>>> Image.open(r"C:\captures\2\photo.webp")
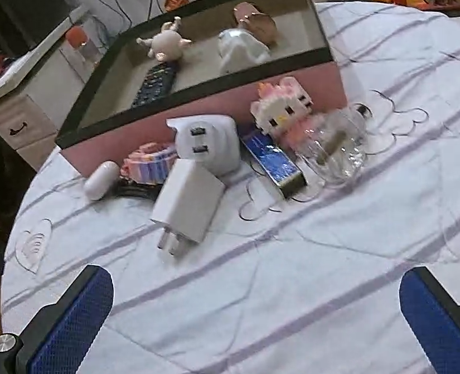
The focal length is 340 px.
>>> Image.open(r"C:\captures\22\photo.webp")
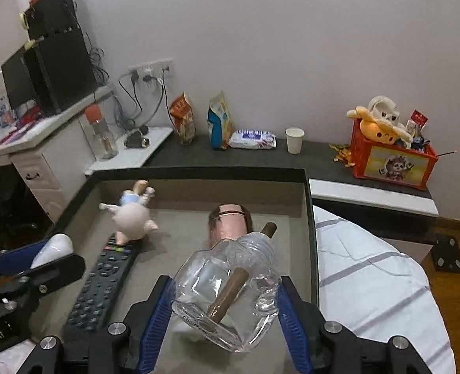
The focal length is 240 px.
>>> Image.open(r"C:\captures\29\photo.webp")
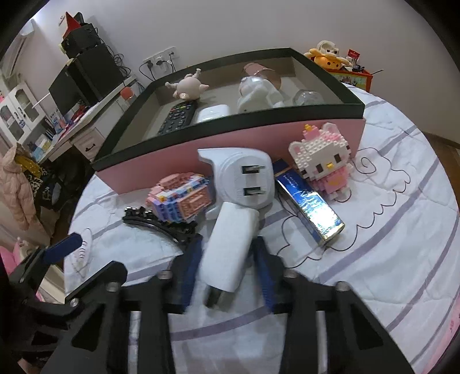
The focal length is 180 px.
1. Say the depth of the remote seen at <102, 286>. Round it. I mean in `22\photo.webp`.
Estimated at 20 cm.
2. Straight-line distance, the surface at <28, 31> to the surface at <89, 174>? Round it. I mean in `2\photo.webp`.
Estimated: 101 cm.
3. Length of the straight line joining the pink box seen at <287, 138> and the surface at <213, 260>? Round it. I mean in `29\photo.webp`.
Looks like 10 cm.
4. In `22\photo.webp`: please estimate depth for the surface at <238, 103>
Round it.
It's roughly 102 cm from the lens.
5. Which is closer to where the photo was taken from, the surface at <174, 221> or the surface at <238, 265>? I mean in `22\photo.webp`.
the surface at <238, 265>
